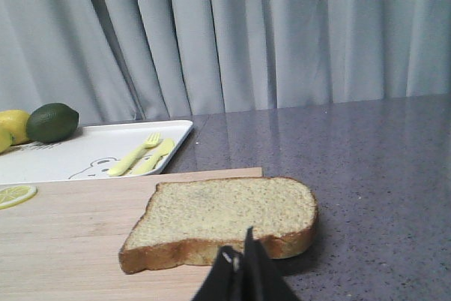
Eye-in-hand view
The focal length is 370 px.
The side-to-side move that centers the gripper on the bread is 1.4 centimeters left.
The arm's lateral step to align the jaws with the board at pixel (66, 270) is 12.6 centimeters left.
The depth at the board is 26.9 centimeters.
